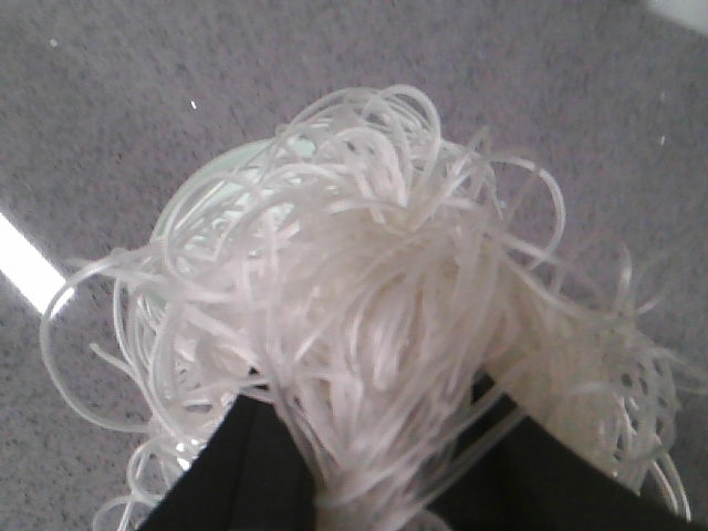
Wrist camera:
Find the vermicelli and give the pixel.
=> (376, 288)
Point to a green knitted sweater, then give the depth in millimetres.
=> I don't see a green knitted sweater.
